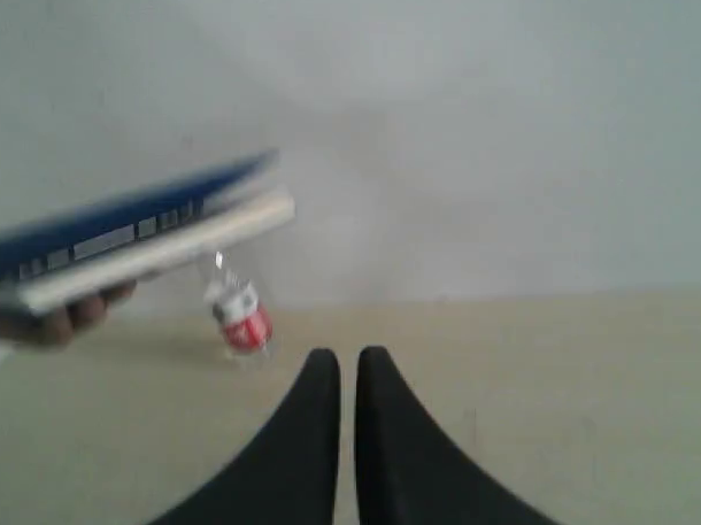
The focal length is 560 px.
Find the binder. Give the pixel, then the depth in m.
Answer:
(126,240), 0.253 m

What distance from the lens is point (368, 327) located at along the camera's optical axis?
31.83 inches

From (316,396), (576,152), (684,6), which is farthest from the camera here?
(576,152)

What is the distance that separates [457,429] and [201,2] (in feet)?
1.837

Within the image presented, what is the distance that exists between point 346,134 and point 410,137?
8.1 centimetres

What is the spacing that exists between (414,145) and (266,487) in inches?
25.06

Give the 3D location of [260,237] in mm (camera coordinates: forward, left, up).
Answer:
(832, 133, 37)

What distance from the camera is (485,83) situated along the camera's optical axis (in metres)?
0.614

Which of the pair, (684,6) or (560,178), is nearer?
(684,6)

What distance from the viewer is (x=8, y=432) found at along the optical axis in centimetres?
84.0

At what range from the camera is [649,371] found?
23.58 inches

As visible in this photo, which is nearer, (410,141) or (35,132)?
(410,141)

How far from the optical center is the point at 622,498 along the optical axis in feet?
1.602

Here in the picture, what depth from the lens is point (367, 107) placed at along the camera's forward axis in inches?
26.31

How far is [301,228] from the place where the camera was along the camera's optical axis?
0.799m

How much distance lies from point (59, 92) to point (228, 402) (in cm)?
48.8

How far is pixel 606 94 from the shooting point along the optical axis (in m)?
0.587

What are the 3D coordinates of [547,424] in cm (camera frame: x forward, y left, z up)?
(57.8, -19.6, -16.1)
